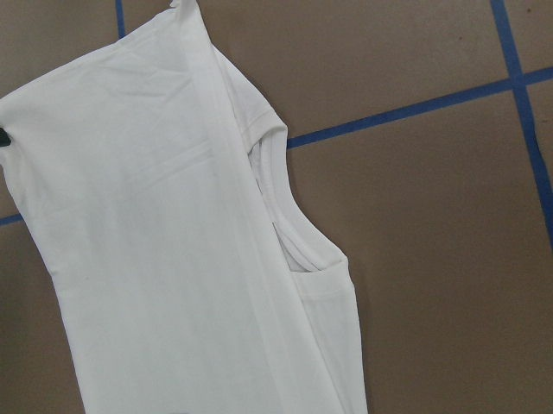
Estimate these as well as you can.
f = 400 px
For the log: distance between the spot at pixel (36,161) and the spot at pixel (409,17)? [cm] 47.6
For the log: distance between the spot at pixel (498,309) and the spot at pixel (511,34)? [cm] 22.8
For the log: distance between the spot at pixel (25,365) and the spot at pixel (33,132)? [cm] 29.9
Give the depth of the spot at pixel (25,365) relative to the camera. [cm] 50.0
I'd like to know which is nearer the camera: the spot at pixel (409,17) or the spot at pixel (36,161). spot at pixel (409,17)
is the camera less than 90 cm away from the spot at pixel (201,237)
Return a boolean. true
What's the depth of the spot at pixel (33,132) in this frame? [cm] 52.6
